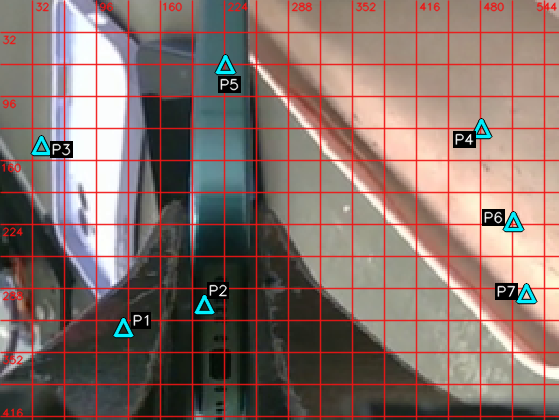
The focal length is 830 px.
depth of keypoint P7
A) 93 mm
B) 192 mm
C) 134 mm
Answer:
B)
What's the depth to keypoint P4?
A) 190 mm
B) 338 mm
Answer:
A)
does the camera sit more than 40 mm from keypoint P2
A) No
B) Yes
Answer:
B)
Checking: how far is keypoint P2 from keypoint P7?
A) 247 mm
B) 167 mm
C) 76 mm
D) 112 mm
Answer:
D)
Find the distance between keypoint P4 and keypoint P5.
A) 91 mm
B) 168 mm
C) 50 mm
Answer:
A)
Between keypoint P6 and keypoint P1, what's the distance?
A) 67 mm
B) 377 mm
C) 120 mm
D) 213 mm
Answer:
C)
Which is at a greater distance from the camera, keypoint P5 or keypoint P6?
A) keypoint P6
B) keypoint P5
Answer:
A)
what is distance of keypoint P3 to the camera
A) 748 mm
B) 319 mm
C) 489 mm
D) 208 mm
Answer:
C)
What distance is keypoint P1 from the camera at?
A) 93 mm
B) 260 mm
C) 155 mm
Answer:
A)
